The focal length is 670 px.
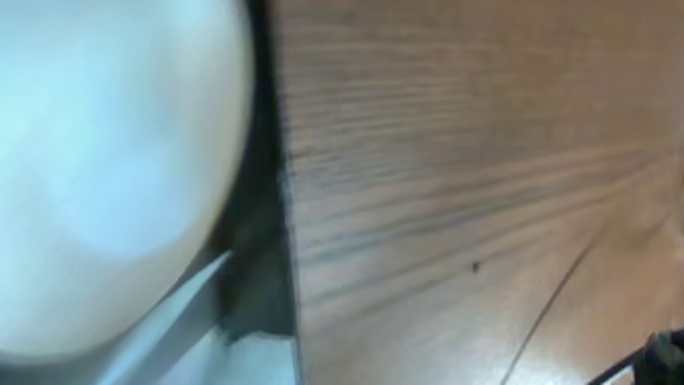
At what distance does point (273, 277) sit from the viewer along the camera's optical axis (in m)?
0.142

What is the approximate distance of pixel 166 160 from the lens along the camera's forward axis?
109 millimetres

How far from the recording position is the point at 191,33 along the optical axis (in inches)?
4.07

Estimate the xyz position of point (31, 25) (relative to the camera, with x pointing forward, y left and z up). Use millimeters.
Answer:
(85, 40, 22)

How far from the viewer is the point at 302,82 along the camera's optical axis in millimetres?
127

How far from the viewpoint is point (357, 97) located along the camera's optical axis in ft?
0.462

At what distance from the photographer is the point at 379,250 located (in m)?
0.171

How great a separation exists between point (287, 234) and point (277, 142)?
0.88 inches

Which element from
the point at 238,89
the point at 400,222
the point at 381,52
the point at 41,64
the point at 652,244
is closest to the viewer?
the point at 41,64

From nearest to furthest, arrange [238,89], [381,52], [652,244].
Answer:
[238,89], [381,52], [652,244]

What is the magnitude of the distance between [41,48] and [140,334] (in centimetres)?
5.5

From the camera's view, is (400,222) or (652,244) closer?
(400,222)

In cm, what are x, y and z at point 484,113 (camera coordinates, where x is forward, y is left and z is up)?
(18.6, -4.0, 2.2)

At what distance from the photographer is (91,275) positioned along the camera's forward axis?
107 millimetres

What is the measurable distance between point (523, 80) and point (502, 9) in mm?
30

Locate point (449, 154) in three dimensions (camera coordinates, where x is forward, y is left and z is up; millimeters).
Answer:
(180, -29, 11)

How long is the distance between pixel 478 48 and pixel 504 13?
0.013 metres

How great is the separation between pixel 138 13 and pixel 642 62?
0.237 metres

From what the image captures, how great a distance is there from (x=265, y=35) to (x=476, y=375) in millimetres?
183

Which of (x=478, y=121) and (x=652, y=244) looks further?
(x=652, y=244)

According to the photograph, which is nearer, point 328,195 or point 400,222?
point 328,195

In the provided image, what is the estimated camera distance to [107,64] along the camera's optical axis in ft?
0.310

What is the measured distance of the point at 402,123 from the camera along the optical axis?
157 millimetres
